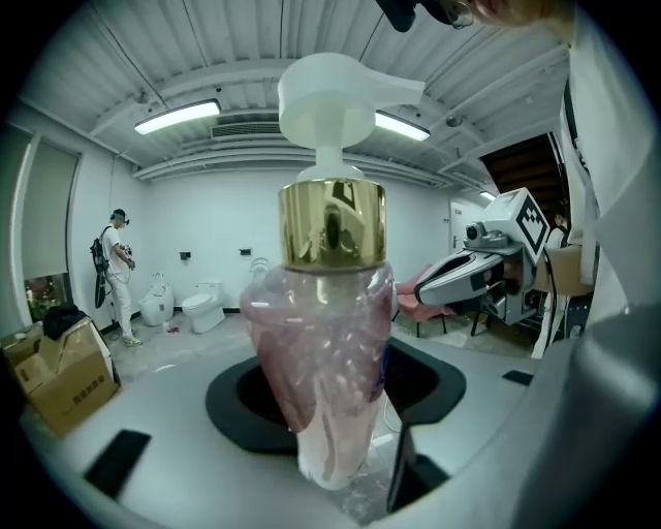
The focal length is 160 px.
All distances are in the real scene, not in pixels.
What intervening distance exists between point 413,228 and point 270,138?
303.9cm

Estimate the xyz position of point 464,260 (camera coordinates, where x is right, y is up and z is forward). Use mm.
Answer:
(181, 4, 176)

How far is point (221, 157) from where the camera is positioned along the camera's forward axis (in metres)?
1.789

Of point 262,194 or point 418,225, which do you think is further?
point 418,225

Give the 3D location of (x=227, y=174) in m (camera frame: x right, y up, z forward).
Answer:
(-1.759, 1.512, 2.130)

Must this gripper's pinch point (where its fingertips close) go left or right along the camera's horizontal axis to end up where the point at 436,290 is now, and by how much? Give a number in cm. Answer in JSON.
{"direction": "right", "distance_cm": 10.6}

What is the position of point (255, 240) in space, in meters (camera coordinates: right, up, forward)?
(-1.243, 0.380, 2.375)

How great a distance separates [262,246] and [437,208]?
12.448 feet

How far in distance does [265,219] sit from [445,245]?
3.954 m

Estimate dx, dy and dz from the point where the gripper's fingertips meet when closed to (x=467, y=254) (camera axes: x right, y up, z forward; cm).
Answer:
(17.4, 6.5, 6.1)

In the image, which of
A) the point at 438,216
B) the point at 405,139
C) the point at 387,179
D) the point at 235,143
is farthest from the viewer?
the point at 438,216

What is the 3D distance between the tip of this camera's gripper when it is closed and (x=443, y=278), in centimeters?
12.9

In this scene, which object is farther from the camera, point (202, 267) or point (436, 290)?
point (202, 267)

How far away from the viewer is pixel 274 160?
2231mm

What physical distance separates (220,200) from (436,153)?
3838 millimetres

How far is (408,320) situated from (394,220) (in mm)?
1864

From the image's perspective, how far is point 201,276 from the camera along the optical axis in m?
2.208

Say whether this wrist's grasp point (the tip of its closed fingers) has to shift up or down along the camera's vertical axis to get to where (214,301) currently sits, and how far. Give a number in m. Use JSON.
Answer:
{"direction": "down", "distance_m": 0.494}

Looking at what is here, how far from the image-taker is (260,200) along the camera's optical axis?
2.318 meters

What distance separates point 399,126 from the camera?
1.340m

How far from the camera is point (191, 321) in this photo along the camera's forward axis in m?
1.655

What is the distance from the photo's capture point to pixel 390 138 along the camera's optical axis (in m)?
1.993

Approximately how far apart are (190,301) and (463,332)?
3764 mm

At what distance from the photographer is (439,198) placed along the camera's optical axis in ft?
10.232

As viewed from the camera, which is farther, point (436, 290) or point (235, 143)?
point (235, 143)

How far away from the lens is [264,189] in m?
2.308

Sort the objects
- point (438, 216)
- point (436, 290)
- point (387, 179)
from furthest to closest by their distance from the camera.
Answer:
1. point (438, 216)
2. point (387, 179)
3. point (436, 290)
